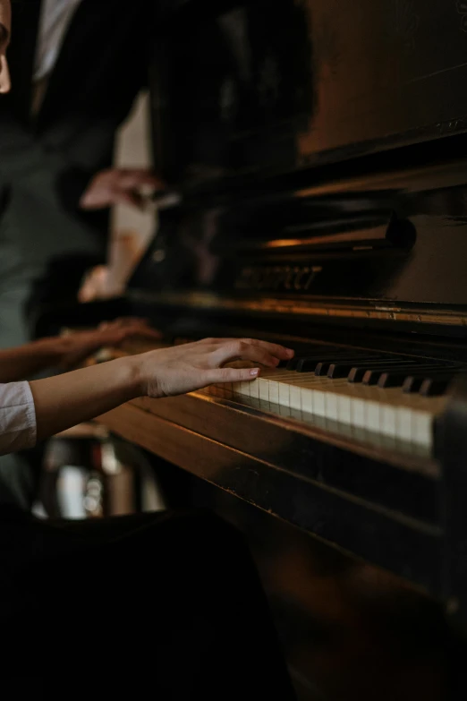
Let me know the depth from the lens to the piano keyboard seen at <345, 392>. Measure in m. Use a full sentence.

In this image, the depth of the piano keyboard seen at <345, 392> is roughly 1.91 m.

